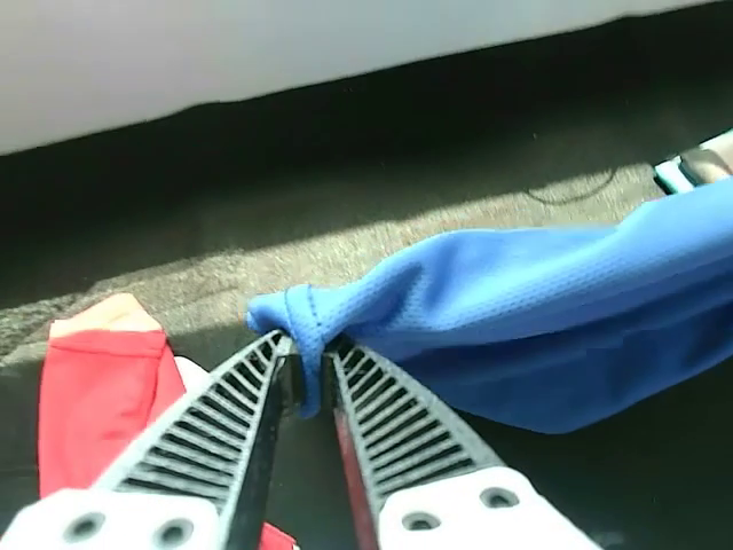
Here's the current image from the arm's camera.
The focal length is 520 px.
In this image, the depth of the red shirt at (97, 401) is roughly 0.383 meters.
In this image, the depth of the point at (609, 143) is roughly 0.447 meters.
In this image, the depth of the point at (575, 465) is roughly 0.339 meters.
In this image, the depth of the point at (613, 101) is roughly 0.465 meters.
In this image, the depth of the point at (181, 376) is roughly 0.398 meters.
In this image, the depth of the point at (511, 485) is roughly 0.079 meters.
